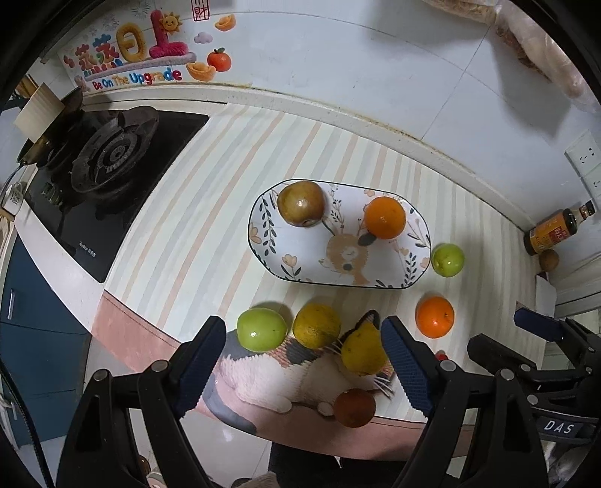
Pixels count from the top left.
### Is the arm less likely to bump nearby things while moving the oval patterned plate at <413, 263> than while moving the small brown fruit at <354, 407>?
No

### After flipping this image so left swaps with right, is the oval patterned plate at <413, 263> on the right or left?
Left

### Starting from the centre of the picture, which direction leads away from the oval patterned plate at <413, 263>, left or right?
Left

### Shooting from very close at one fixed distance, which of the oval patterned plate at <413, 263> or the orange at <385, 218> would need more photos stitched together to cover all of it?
The oval patterned plate

